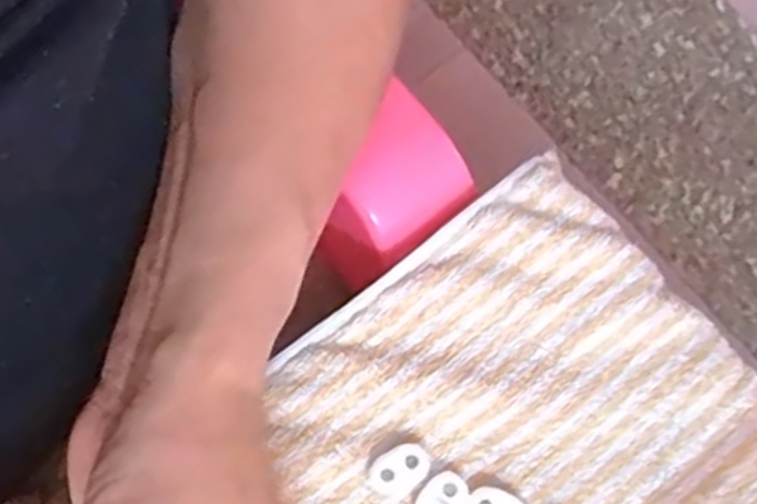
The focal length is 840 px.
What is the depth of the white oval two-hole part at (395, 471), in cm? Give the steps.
Opposite edges: (374, 491), (423, 446)
Actual size: about 2.4 cm
Size in pixels = sqrt((423 - 374)^2 + (491 - 446)^2) = 67 px
Depth = focal length * actual size / size in pixels = 840 * 2.4 / 67 = 30.1 cm
